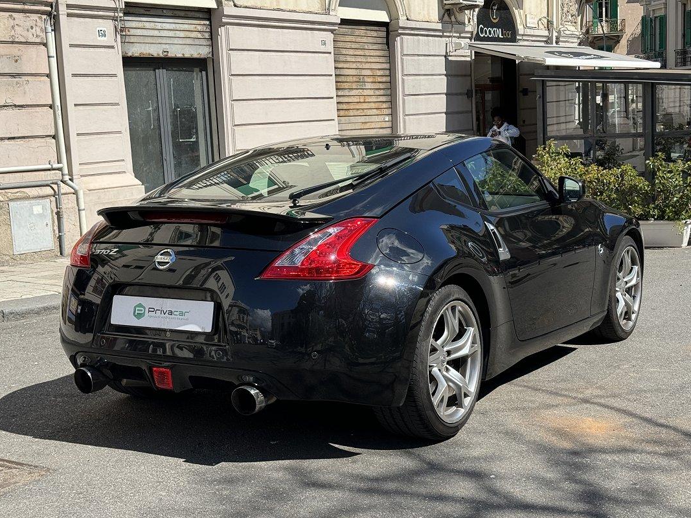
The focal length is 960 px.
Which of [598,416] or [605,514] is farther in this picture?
[598,416]

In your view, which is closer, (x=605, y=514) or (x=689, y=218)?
(x=605, y=514)

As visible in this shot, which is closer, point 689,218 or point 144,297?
point 144,297

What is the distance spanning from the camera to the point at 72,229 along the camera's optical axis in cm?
1207

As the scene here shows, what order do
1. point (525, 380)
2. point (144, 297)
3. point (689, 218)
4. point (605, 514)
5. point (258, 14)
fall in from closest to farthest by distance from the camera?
point (605, 514)
point (144, 297)
point (525, 380)
point (689, 218)
point (258, 14)

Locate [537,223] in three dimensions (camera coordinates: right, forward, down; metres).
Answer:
(1.02, 5.15, -0.19)

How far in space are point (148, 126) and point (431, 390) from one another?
10522mm

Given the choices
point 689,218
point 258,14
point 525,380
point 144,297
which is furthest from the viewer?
point 258,14

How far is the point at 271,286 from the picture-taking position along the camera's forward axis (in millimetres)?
3907

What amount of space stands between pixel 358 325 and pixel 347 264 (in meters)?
0.25

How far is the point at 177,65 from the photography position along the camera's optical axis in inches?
565

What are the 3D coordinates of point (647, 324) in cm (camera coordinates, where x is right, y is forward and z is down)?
(215, 684, 47)

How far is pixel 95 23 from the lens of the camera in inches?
499

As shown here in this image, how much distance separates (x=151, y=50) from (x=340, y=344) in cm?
1078

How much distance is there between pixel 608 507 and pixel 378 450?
1.09 meters

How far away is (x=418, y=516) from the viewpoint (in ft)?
11.3

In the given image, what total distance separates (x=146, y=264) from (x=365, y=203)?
0.97m

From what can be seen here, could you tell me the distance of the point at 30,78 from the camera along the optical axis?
38.8 ft

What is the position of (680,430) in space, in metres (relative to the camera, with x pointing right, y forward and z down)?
(1.53, 4.40, 0.78)

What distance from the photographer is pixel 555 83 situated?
560 inches

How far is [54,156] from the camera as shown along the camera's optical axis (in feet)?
39.8

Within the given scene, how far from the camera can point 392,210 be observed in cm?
420

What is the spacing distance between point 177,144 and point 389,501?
11497 millimetres
